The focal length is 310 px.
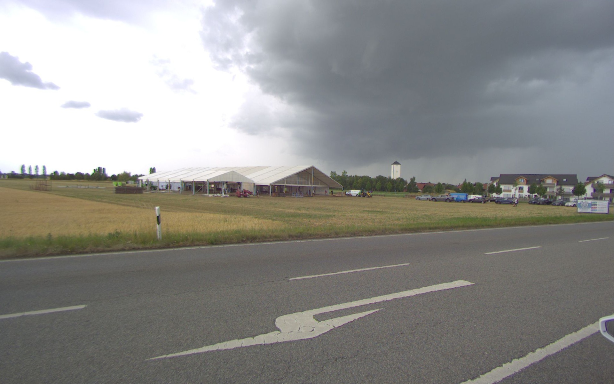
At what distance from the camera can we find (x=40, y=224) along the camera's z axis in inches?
471

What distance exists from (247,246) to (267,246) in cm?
56

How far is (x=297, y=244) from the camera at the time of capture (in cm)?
898

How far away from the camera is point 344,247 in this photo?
28.2 feet

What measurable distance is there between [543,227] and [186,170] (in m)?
72.2

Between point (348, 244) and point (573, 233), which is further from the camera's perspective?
point (573, 233)

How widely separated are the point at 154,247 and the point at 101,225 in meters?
6.35

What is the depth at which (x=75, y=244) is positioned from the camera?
24.8 ft

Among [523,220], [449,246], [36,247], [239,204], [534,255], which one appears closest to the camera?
[36,247]

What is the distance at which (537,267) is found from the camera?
672 cm

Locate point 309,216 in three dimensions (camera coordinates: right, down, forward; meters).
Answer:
(0.01, 1.59, 24.02)

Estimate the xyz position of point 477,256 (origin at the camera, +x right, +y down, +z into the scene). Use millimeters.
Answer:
(4171, 1471, 7799)

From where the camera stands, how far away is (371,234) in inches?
453

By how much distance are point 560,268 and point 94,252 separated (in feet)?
33.6

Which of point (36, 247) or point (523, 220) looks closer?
point (36, 247)

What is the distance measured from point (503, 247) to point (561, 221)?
1417cm

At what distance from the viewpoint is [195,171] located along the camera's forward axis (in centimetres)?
7128

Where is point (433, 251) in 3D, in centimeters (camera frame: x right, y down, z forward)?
(323, 144, 821)

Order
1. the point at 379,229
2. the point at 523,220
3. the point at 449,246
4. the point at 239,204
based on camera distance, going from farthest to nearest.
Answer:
1. the point at 239,204
2. the point at 523,220
3. the point at 379,229
4. the point at 449,246

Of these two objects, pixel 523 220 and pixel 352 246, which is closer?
pixel 352 246

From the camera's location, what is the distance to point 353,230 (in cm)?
1193

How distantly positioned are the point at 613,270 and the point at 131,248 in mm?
10772

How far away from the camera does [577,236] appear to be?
39.7 ft
